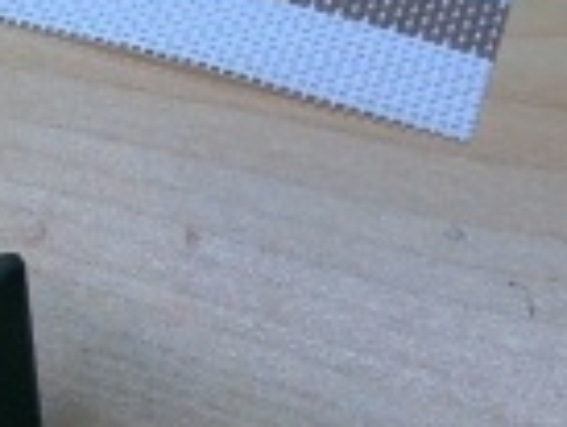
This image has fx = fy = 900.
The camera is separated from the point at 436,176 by 11.9 centimeters.
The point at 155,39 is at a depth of 13.1 centimeters.
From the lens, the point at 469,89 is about 12.5 centimeters away.
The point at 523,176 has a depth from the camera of 11.8 centimeters.
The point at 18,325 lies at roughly 8.3 centimeters from the camera.
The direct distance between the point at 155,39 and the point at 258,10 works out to 1.6 centimeters.
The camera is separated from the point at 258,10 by 13.4 centimeters.
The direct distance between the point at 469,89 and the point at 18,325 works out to 7.1 centimeters.
